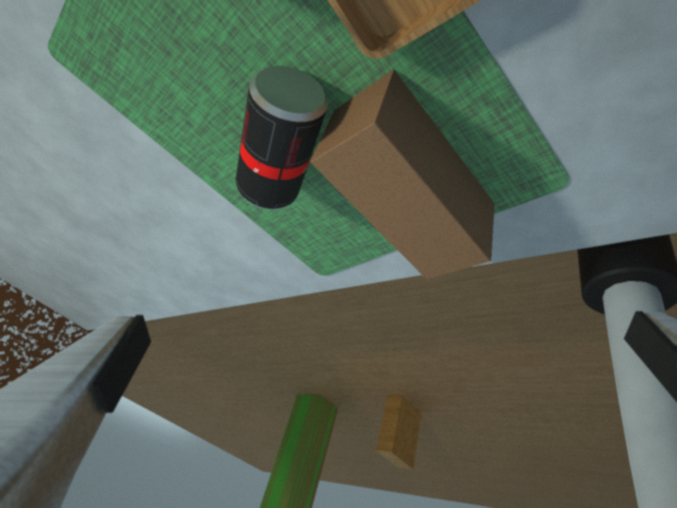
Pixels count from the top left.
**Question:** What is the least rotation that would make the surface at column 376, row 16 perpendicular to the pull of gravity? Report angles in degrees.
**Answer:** 0 degrees.

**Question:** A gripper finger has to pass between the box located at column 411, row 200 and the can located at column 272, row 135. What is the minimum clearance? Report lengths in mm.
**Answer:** 4 mm.

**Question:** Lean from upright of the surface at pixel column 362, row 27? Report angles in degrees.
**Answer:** 0 degrees.

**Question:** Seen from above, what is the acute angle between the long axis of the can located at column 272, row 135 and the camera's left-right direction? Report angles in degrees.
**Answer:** 73 degrees.

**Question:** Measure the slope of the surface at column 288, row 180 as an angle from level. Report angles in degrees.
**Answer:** 43 degrees.

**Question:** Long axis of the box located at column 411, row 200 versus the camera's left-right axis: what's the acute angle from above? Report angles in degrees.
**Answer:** 47 degrees.

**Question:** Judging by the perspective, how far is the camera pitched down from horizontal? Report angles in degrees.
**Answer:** 37 degrees.

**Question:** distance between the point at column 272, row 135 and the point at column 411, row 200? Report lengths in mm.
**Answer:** 126 mm.

